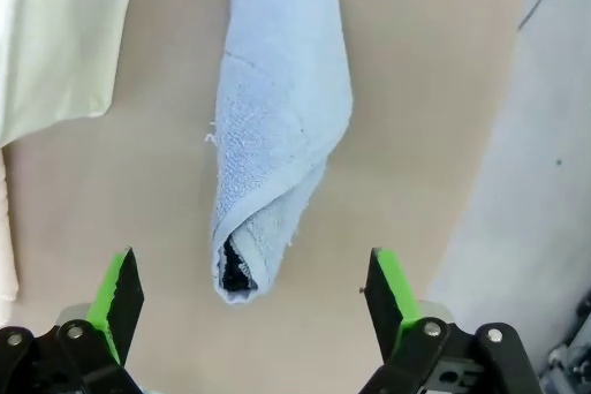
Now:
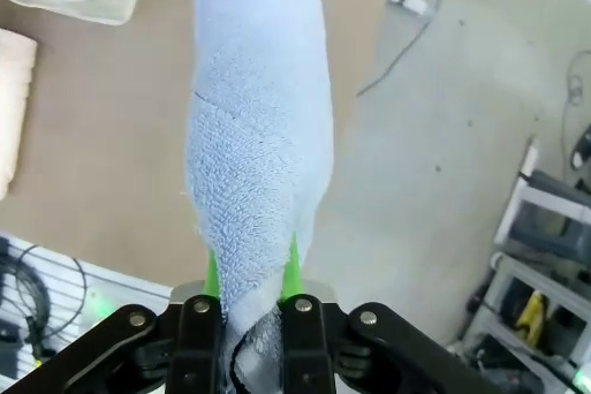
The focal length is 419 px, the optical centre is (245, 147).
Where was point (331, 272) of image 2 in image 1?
[435, 278]
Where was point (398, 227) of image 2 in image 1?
[511, 229]
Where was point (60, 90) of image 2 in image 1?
[46, 200]
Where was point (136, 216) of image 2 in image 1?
[163, 341]
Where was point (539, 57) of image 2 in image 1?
out of view
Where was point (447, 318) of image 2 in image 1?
[554, 323]
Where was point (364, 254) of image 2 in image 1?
[473, 259]
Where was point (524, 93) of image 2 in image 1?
out of view
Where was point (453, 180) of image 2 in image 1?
[574, 175]
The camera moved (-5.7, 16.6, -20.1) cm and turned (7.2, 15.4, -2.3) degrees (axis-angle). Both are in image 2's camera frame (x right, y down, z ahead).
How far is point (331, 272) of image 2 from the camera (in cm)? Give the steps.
Match in image 1: (435, 278)
Lens distortion: too large to triangulate
Estimated depth ≈ 161.7 cm
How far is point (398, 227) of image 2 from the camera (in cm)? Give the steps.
Match in image 1: (511, 229)
Lens distortion: too large to triangulate
Estimated depth ≈ 162.3 cm
